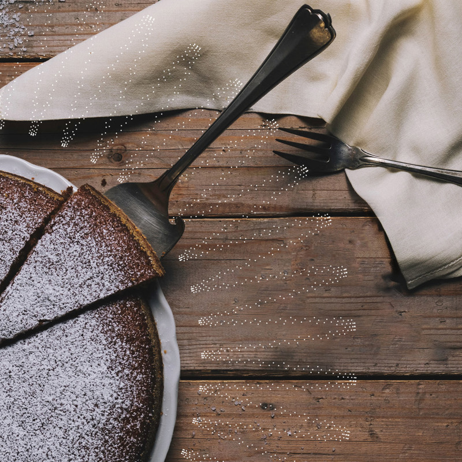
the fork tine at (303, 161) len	0.040 m
